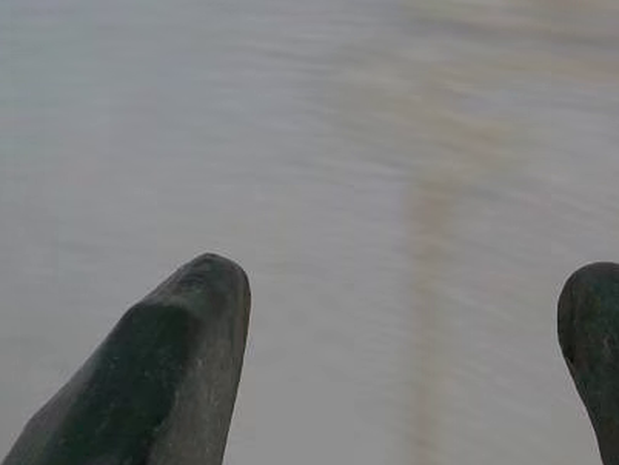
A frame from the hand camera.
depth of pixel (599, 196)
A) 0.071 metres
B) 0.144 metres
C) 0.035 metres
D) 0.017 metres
B)
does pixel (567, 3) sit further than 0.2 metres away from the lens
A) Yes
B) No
B)
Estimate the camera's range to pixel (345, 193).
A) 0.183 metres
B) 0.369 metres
A)
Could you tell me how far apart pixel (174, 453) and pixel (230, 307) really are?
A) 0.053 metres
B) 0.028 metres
B)
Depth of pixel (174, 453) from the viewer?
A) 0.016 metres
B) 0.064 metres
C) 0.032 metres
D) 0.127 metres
B)
